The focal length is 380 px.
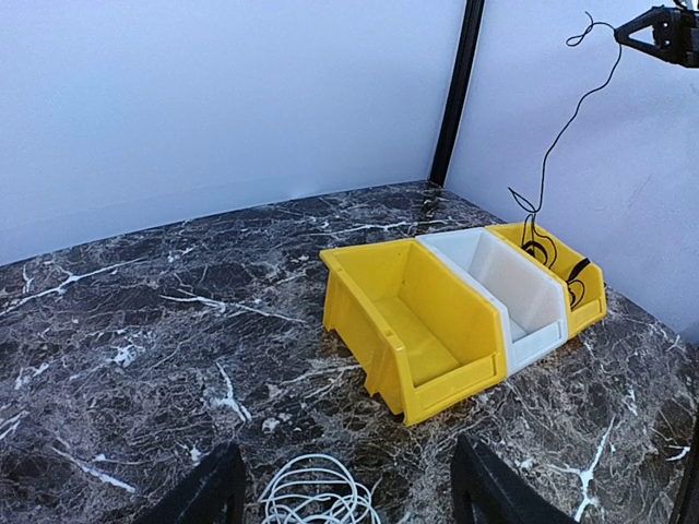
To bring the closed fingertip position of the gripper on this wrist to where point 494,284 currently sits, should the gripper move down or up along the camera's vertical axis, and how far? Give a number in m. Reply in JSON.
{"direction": "up", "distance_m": 0.027}

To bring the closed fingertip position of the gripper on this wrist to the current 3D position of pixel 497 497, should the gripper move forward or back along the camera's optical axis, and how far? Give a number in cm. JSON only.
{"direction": "back", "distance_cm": 2.9}

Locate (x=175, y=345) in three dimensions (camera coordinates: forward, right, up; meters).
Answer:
(0.338, -0.162, -0.080)

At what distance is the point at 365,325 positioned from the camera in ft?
1.064

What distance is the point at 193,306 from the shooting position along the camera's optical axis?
1.273 ft

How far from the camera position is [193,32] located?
43.1cm

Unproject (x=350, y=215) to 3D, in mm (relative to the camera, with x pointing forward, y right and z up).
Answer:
(630, 16, 81)

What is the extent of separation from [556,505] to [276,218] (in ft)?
1.730

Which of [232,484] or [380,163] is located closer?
[232,484]

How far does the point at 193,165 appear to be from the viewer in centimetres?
54.0

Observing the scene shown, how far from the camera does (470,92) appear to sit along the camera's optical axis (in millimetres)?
785

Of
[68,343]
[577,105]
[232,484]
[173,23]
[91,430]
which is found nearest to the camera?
[232,484]

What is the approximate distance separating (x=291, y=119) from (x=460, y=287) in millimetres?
419

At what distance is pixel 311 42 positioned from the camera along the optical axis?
54.6 centimetres

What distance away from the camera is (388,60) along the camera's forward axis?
0.653 metres

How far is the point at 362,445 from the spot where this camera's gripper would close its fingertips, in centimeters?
20.8

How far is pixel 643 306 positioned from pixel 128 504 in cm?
82.7

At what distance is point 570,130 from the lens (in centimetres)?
61.6

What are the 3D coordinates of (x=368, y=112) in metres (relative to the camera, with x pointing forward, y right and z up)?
(0.694, 0.055, 0.295)

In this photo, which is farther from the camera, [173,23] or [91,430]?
[173,23]

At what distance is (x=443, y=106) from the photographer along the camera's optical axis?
809 millimetres

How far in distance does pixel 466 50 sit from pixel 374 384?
77.2 cm

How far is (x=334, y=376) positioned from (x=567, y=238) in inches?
23.89

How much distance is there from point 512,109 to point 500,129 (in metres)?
0.055

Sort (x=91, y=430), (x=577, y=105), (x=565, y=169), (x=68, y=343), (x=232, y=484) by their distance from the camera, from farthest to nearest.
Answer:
(x=565, y=169) → (x=577, y=105) → (x=68, y=343) → (x=91, y=430) → (x=232, y=484)

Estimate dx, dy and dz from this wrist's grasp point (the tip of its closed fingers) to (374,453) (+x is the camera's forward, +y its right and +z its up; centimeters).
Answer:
(18.1, 2.4, -9.8)

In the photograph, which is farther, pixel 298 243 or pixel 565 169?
pixel 565 169
